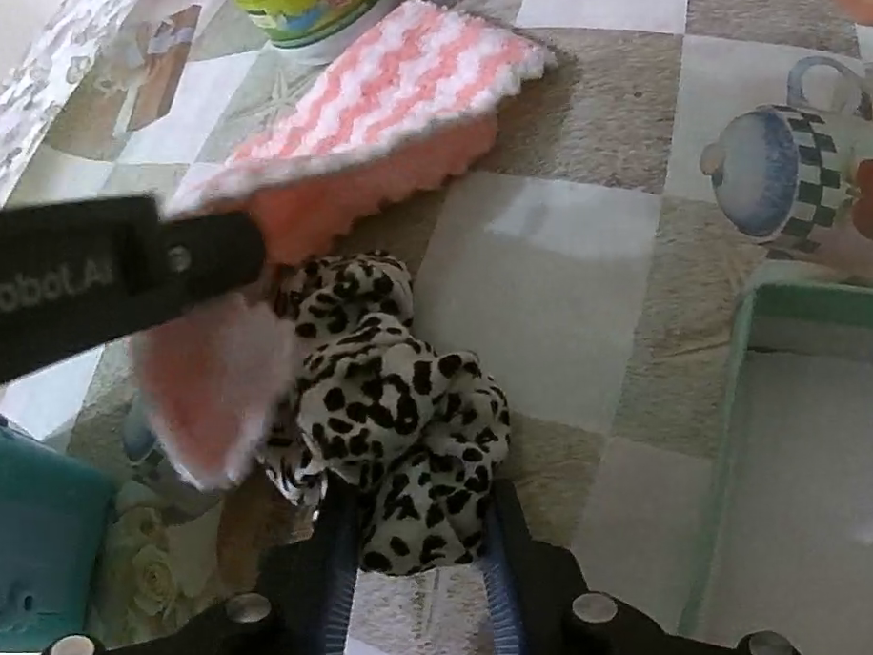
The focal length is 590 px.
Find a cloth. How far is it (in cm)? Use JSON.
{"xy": [383, 413], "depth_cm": 11.5}
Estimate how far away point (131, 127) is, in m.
0.263
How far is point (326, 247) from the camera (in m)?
0.171
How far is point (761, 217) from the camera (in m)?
0.130
